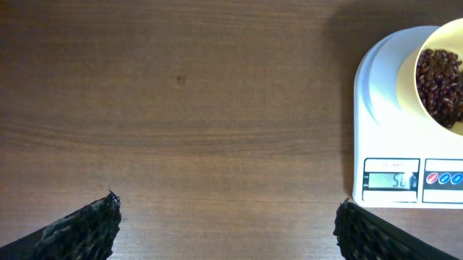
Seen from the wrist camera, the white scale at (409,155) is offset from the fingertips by 21.6 centimetres right.
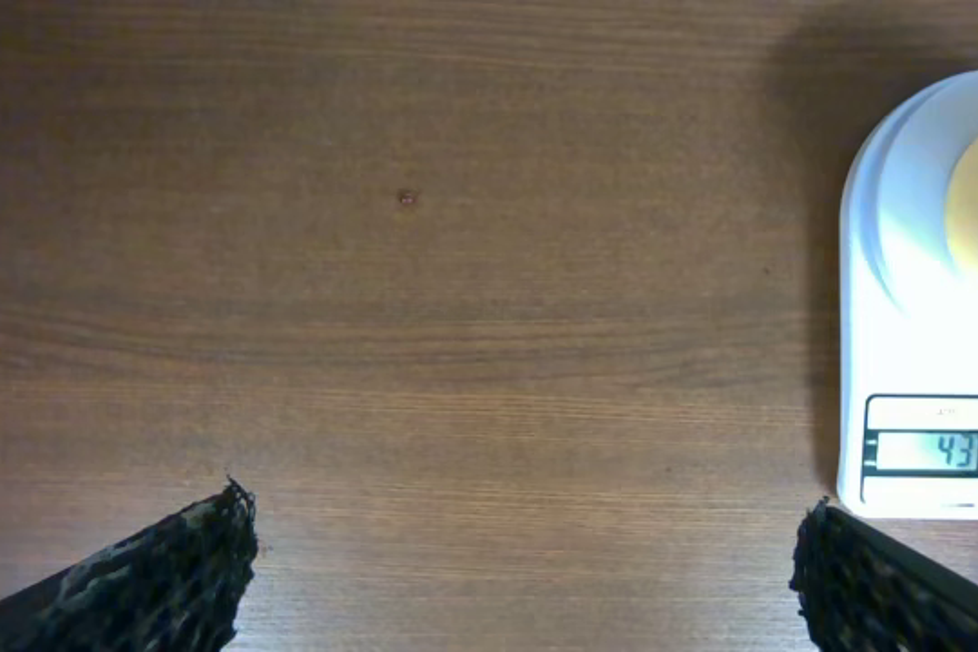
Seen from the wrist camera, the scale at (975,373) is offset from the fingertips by 21.5 centimetres right.
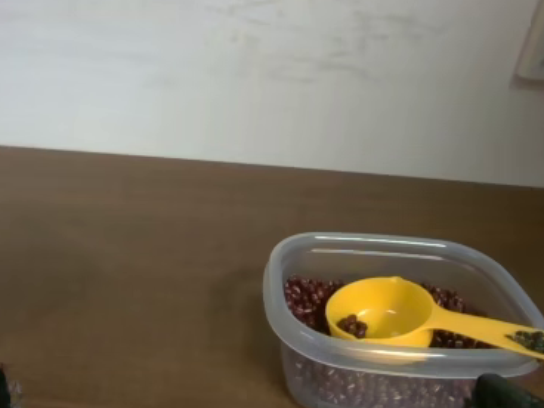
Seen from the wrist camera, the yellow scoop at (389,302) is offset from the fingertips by 9.5 centimetres right.
